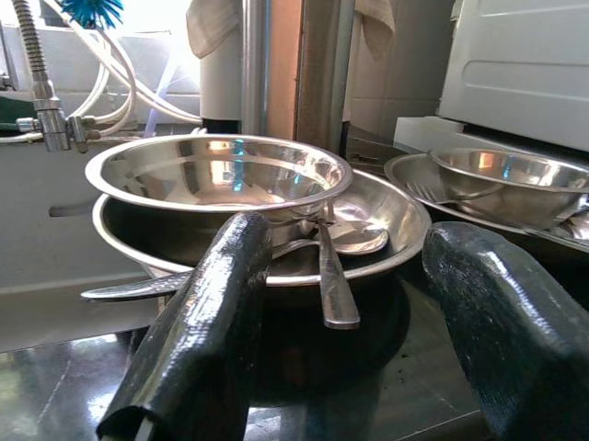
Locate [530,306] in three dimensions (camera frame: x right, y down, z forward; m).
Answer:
(0.039, 0.015, 0.061)

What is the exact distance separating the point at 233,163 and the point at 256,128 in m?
0.138

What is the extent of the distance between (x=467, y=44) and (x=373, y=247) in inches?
16.90

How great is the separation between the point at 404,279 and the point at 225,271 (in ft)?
0.482

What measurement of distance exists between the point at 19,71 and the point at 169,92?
0.183 m

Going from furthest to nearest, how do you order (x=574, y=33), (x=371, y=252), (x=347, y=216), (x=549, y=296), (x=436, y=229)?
(x=574, y=33), (x=347, y=216), (x=371, y=252), (x=436, y=229), (x=549, y=296)

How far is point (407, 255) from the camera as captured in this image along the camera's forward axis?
169 millimetres

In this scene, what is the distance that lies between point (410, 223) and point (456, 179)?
0.284 ft

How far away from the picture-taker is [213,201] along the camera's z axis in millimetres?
236

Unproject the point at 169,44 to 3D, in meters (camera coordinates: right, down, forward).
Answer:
(-0.184, -0.248, 0.525)

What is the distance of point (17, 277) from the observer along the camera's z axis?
535mm

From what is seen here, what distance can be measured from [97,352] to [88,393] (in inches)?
0.74

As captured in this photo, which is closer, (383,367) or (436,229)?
(436,229)

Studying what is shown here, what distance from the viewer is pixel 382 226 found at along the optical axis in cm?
23.2

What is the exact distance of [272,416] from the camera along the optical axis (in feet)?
0.389

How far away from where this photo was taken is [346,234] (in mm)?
222

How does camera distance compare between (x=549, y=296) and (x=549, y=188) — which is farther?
(x=549, y=188)

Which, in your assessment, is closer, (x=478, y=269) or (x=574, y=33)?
(x=478, y=269)

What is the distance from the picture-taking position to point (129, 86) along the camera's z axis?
455 millimetres

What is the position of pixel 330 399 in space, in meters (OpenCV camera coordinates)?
(0.011, 0.062, 0.125)

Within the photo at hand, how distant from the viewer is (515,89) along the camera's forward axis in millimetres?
445

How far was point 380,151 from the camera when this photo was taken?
0.508 m

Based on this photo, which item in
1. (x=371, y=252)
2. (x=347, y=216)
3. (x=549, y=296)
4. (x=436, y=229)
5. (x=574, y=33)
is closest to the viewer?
(x=549, y=296)
